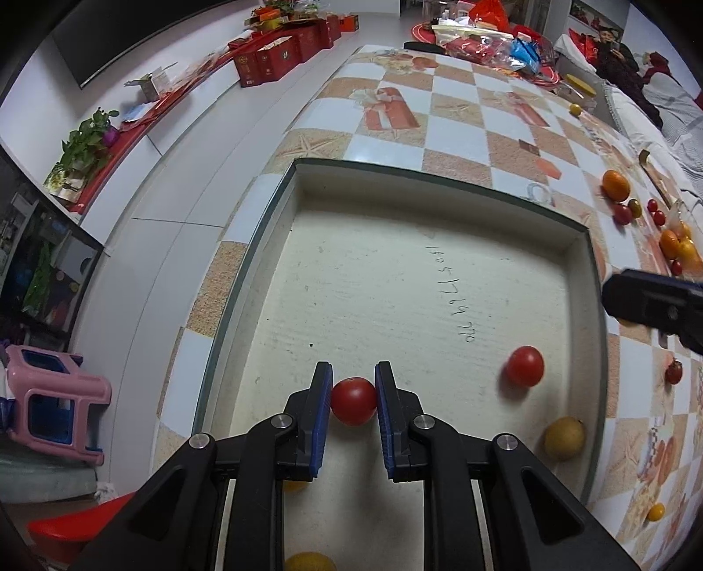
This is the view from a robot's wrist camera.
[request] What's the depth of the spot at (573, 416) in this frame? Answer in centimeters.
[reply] 11.7 centimeters.
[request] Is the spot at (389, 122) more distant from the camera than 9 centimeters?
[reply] Yes.
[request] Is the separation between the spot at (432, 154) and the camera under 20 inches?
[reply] Yes.
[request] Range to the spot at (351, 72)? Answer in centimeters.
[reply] 26.5 centimeters.
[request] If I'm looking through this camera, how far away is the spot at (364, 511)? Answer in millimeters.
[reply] 112 millimeters.
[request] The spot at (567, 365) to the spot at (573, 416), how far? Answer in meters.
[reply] 0.035 meters.
